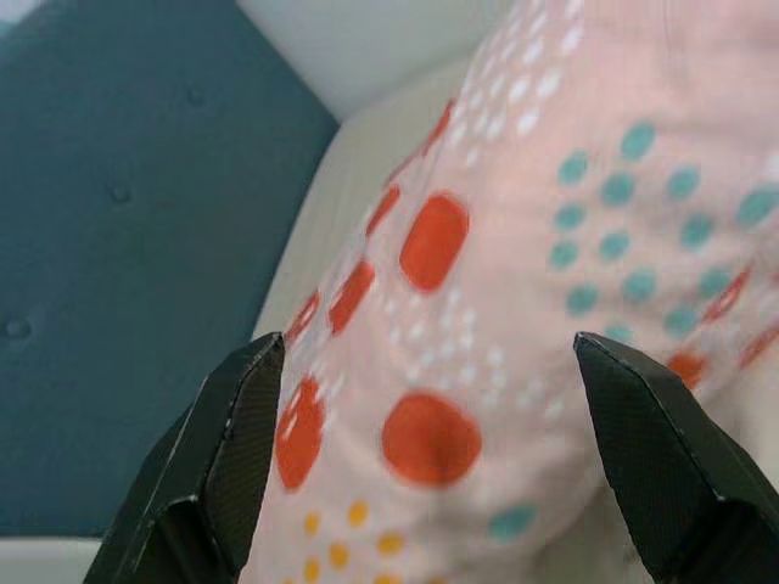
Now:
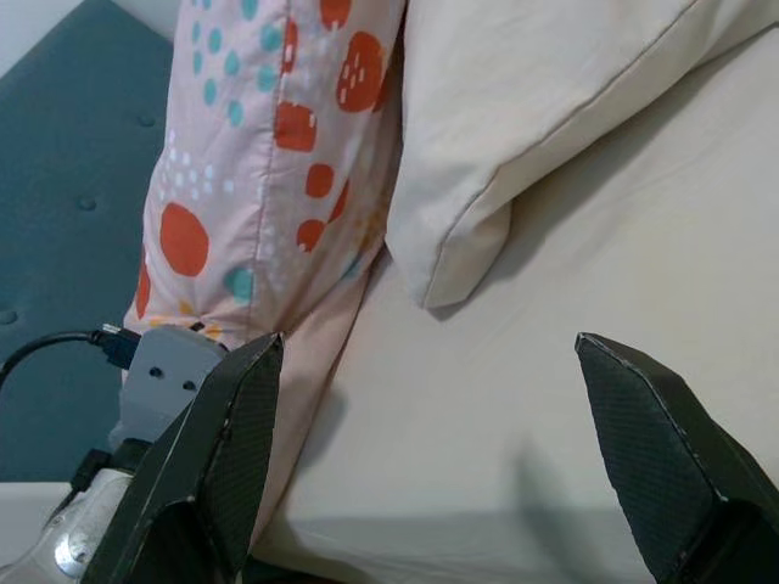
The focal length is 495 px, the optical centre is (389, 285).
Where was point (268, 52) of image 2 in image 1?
hidden
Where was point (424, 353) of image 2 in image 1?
out of view
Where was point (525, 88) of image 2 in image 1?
out of view
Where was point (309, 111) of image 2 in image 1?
hidden
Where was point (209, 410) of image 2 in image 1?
on the gripper
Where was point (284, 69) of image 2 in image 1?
hidden
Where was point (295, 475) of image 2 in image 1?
out of view
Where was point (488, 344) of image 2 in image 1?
out of view
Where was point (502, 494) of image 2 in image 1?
out of view
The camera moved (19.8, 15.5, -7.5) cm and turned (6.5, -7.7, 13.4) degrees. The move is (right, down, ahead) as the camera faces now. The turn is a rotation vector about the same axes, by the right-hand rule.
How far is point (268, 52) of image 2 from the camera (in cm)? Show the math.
Match in image 1: hidden, so can't triangulate
Depth ~ 26.7 cm
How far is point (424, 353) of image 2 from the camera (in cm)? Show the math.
Match in image 1: out of view, so can't triangulate
Depth ~ 29.8 cm
